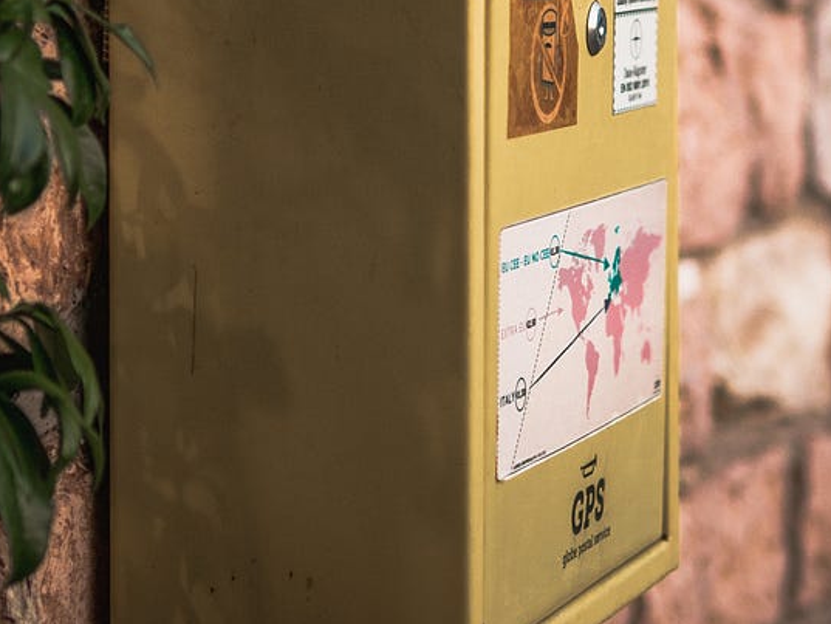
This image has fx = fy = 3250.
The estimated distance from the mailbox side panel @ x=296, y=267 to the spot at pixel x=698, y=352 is 2 feet.
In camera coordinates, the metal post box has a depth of 4 feet.
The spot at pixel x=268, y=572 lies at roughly 4 feet from the camera.
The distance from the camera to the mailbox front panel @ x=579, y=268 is 4 feet.
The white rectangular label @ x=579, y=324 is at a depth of 4 feet.
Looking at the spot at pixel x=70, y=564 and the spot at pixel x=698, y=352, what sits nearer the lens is the spot at pixel x=70, y=564.
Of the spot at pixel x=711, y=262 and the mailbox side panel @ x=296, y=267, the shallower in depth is the mailbox side panel @ x=296, y=267.
